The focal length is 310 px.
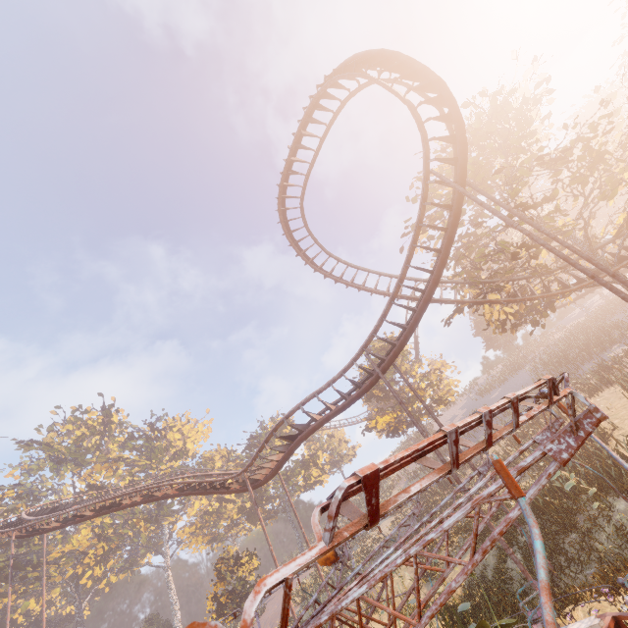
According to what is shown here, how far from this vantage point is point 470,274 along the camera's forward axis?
929 inches

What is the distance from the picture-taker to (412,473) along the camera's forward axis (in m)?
45.2

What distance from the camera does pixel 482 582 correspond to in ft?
46.7

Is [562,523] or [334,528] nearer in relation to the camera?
[334,528]

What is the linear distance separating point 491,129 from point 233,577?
40.6m

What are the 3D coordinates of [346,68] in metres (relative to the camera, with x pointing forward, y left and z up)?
(15.44, -1.62, 12.08)

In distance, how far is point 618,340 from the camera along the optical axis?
31.1 meters

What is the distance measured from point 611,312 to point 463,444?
5779 cm

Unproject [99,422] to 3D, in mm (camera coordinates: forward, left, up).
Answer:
(57469, 39240, -19845)

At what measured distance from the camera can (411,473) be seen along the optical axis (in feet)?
149

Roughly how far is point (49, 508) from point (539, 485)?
47.9 m

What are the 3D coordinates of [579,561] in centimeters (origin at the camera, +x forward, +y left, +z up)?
(1027, -868, -811)

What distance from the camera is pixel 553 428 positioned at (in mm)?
4199

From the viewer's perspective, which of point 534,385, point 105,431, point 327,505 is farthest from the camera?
point 105,431

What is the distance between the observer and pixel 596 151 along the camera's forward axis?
14602 mm

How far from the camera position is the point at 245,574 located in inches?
1141

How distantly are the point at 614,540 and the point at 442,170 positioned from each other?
18620 millimetres

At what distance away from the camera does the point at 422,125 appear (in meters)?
12.2

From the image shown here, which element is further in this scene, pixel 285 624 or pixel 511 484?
pixel 511 484

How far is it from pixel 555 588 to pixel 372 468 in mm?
14402

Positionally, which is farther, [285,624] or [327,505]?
[327,505]

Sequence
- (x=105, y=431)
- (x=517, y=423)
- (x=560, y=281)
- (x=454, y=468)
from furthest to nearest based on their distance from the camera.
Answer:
(x=105, y=431), (x=560, y=281), (x=517, y=423), (x=454, y=468)

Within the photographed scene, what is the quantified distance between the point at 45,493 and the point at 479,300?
219ft
